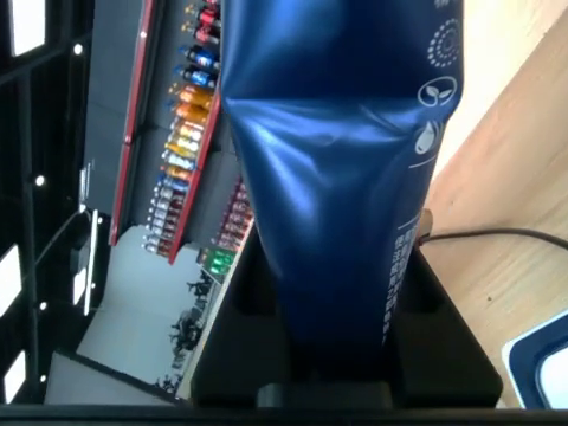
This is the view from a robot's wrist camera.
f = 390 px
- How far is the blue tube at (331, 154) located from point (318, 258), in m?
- The direct distance between the blue tube at (331, 154) and point (318, 258) works out to 0.018 m.
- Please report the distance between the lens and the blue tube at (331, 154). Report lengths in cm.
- In this image, the depth of the blue tube at (331, 154) is roughly 5.2 cm.
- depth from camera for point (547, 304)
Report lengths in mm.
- The range from the camera to point (547, 304) is 264 mm.
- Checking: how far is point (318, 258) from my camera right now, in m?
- The z-distance from the camera to point (318, 258) is 0.062 m.
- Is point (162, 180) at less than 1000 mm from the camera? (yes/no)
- No.
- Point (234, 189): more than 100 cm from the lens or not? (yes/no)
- Yes.
